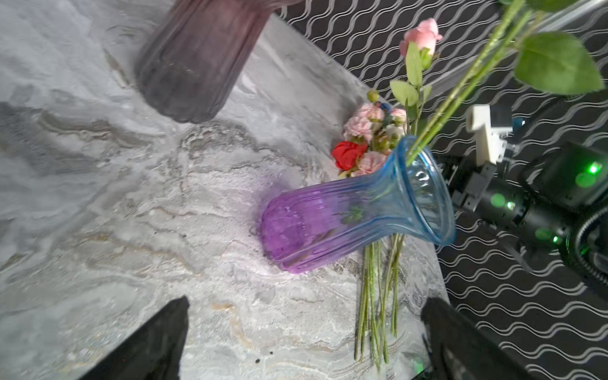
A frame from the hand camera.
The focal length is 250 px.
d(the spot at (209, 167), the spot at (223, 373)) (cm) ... 22
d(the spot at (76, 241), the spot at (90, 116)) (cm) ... 12
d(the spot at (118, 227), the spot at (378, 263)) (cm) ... 42
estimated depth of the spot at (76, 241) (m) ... 0.22
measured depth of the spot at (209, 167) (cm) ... 32
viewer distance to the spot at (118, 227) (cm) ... 24
